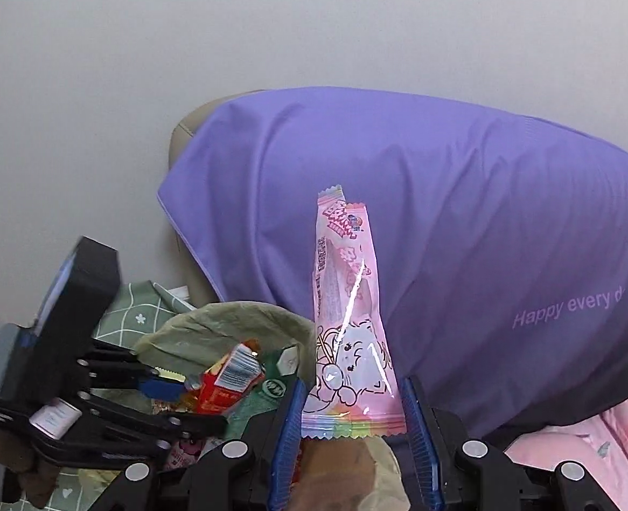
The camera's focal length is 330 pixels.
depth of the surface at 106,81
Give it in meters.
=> 0.341
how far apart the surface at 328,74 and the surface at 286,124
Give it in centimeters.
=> 12.7
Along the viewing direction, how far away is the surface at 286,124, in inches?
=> 13.0
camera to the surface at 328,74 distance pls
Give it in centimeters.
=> 39.2
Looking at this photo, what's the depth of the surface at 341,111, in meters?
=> 0.344
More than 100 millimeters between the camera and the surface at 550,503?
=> No
